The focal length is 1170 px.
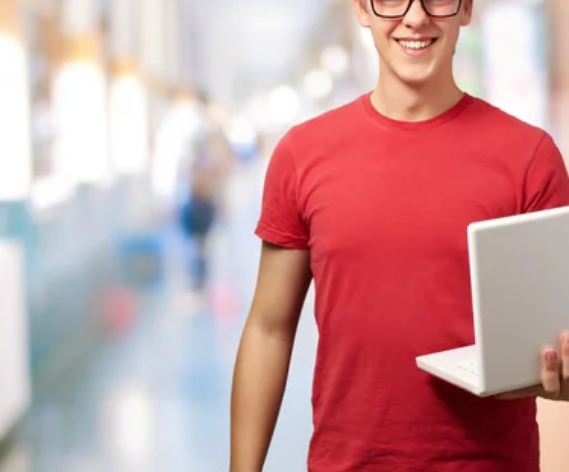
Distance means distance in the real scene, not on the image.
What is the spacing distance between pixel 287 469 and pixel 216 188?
485 centimetres

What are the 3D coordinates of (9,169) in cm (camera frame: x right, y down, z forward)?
(-151, -37, 642)

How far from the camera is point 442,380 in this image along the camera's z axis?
1.40 m

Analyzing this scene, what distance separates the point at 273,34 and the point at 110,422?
96.5 ft

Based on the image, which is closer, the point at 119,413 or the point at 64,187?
the point at 119,413

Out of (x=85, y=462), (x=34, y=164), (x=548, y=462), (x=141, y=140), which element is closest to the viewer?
(x=548, y=462)

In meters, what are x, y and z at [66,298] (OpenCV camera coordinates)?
(-1.55, 0.44, 8.25)

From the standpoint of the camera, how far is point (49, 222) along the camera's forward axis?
7.89 metres

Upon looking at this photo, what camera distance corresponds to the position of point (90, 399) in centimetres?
594

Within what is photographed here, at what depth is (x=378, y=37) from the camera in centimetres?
142

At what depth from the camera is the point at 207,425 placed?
5332 millimetres

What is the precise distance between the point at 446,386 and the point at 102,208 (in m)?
9.73

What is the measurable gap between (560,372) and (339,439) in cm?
31

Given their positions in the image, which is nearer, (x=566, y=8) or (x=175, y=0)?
(x=566, y=8)

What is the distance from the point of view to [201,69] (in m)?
31.3

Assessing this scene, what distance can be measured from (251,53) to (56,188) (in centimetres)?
3447

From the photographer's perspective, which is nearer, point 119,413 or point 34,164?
point 119,413

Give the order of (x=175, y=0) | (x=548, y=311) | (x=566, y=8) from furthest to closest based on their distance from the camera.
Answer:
(x=175, y=0)
(x=566, y=8)
(x=548, y=311)

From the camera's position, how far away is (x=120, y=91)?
12505 millimetres

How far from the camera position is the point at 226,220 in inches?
654

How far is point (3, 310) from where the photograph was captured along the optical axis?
5173 millimetres

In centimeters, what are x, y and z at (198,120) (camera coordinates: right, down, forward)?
(-67, -89, 902)

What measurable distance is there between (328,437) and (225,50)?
3706 centimetres
